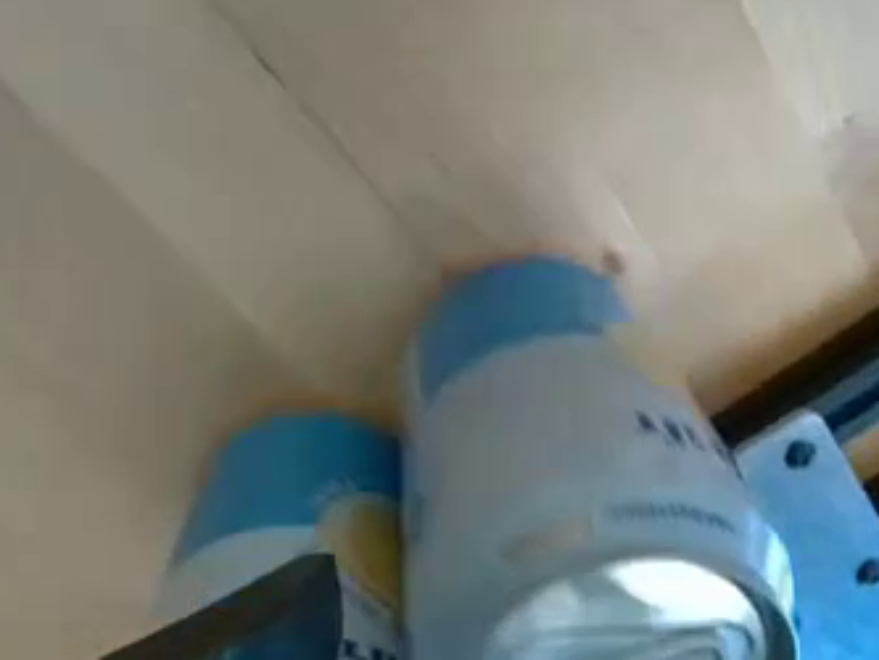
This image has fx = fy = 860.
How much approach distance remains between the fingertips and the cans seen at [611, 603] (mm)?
15mm in the pointing direction.
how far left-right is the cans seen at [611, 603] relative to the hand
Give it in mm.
I'd say 4mm to the left.
